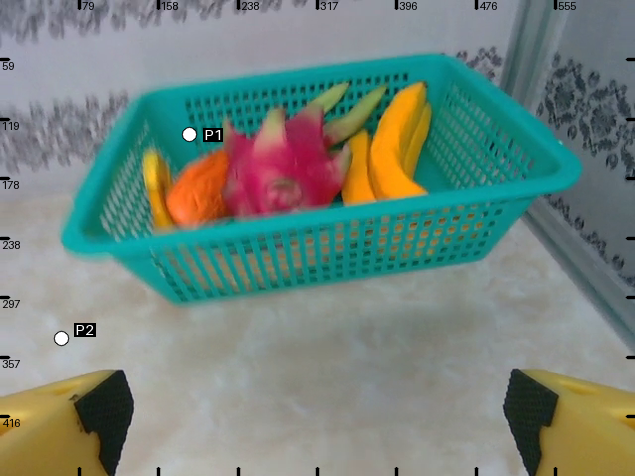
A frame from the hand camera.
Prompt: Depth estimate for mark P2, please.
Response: Roughly 318 millimetres from the viewpoint.

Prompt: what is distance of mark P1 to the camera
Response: Roughly 436 millimetres.

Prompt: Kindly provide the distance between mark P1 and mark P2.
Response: Straight line: 242 millimetres.

